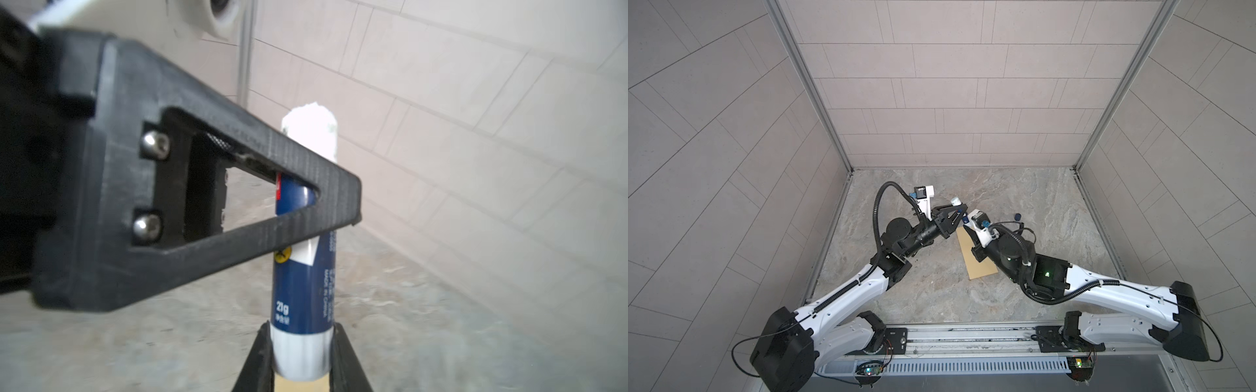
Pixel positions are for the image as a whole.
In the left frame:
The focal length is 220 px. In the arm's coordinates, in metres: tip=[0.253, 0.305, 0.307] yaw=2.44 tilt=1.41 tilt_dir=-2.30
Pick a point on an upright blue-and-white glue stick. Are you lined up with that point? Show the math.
Upright blue-and-white glue stick: at (303, 288)
Going straight down, the gripper lands at: (300, 337)
Error right in the image ≈ -0.005 m
Error up in the image ≈ 0.001 m
Image right, in the arm's axes = (cos(yaw), sin(yaw)) = (cos(2.44), sin(2.44)) = (-0.764, 0.645)
Image up, in the arm's axes = (-sin(yaw), cos(yaw)) = (-0.645, -0.764)
Move = error right · image right + error up · image up = -0.005 · (-0.764, 0.645) + 0.001 · (-0.645, -0.764) = (0.003, -0.004) m
Goal = tip + move = (0.253, 0.305) + (0.003, -0.004) = (0.256, 0.301) m
Length of the move = √(0.003² + (-0.004)²) = 0.005 m
Lined up (within 0.02 m)? 0.005 < 0.02, so yes
